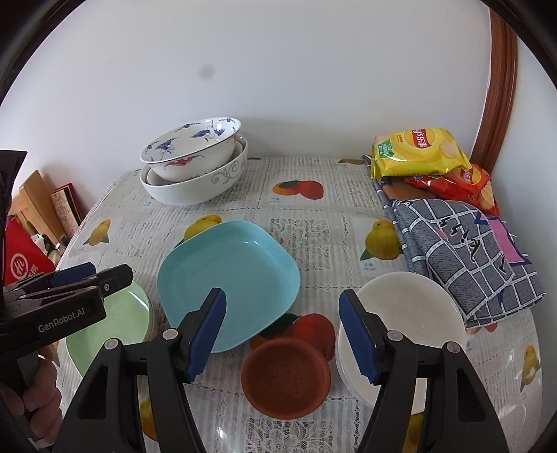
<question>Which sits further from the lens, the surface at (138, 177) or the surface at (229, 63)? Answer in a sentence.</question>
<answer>Between the surface at (229, 63) and the surface at (138, 177), the object deeper in the scene is the surface at (138, 177).</answer>
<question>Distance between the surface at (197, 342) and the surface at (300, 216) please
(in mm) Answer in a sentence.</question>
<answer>Between the surface at (197, 342) and the surface at (300, 216), the distance is 246mm.</answer>
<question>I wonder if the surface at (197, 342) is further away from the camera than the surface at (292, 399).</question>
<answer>No</answer>
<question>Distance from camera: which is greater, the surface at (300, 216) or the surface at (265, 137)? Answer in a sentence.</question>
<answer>Comparing the surface at (265, 137) and the surface at (300, 216), the more distant object is the surface at (265, 137).</answer>
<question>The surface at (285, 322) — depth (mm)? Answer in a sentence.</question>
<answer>From the viewpoint of this photo, the surface at (285, 322) is 204mm away.</answer>
